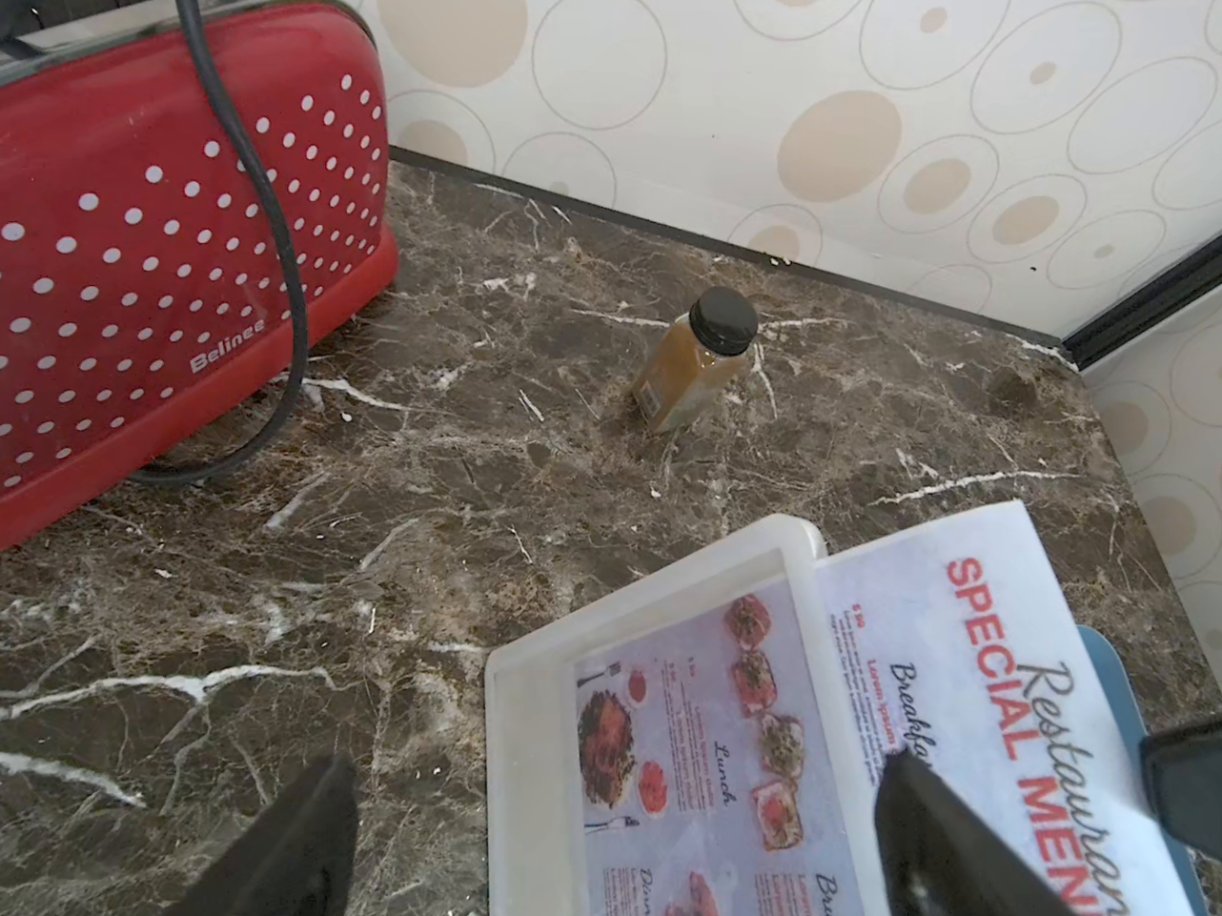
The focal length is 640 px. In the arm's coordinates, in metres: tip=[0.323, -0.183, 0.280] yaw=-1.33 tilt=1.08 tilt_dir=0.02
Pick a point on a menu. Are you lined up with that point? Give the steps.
Menu: at (725, 905)
Where the gripper would land, going straight down: (404, 842)
Error right in the image ≈ 0.082 m
Error up in the image ≈ -0.018 m
Image right, in the arm's axes = (cos(yaw), sin(yaw)) = (cos(-1.33), sin(-1.33)) = (0.238, -0.971)
Image up, in the arm's axes = (-sin(yaw), cos(yaw)) = (0.971, 0.238)
Move = error right × image right + error up × image up = 0.082 × (0.238, -0.971) + (-0.018) × (0.971, 0.238) = (0.002, -0.084) m
Target = tip + move = (0.323, -0.183) + (0.002, -0.084) = (0.325, -0.267) m
Length of the move = √(0.002² + (-0.084)²) = 0.084 m
Lined up (within 0.02 m)? 0.084 ≥ 0.02, so no
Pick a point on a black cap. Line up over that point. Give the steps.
Black cap: at (725, 321)
Where the gripper would land, going straight down: (404, 842)
Error right in the image ≈ 0.136 m
Error up in the image ≈ 0.257 m
Image right, in the arm's axes = (cos(yaw), sin(yaw)) = (cos(-1.33), sin(-1.33)) = (0.238, -0.971)
Image up, in the arm's axes = (-sin(yaw), cos(yaw)) = (0.971, 0.238)
Move = error right × image right + error up × image up = 0.136 × (0.238, -0.971) + 0.257 × (0.971, 0.238) = (0.282, -0.071) m
Target = tip + move = (0.323, -0.183) + (0.282, -0.071) = (0.605, -0.254) m
Length of the move = √(0.282² + (-0.071)²) = 0.291 m
Lined up already (within 0.02 m)? 0.291 ≥ 0.02, so no
